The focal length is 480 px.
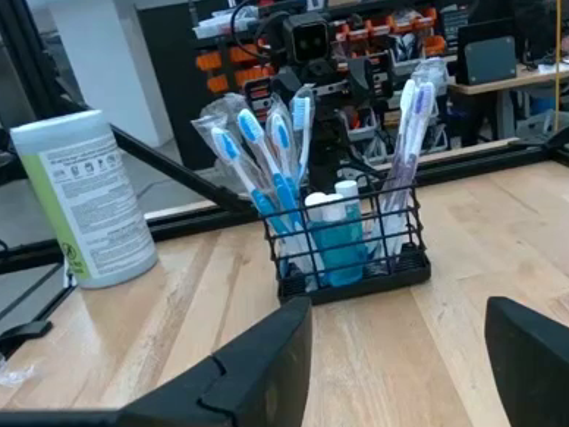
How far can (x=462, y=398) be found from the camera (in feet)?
0.973

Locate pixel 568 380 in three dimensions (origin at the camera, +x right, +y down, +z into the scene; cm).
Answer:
(4.3, 2.6, 6.5)

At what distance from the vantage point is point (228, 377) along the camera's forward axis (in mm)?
67

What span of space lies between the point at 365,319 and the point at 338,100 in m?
0.276

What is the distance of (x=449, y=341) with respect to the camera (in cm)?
35.6

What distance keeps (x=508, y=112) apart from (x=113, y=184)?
7.541 feet

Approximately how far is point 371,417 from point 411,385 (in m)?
0.040

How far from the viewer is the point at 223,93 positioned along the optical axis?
8.992 ft

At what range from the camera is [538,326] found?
0.080m

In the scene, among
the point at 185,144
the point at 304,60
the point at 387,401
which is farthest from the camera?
the point at 185,144

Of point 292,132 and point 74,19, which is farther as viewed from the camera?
point 74,19

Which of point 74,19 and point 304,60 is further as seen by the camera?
point 74,19

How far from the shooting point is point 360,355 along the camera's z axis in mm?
369

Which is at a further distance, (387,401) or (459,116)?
(459,116)

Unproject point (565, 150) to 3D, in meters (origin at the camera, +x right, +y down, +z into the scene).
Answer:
(0.436, -0.100, 0.683)

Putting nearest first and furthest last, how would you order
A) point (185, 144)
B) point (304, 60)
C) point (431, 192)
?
point (304, 60) → point (431, 192) → point (185, 144)

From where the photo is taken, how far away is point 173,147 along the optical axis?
17.686 ft

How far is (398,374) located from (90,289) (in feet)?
1.488

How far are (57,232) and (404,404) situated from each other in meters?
0.491

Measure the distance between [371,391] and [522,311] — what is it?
0.263m

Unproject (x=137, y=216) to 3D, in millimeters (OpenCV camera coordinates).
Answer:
(-190, 5, 654)

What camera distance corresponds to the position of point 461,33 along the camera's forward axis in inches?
82.45

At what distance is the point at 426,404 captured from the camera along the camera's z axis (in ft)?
0.985
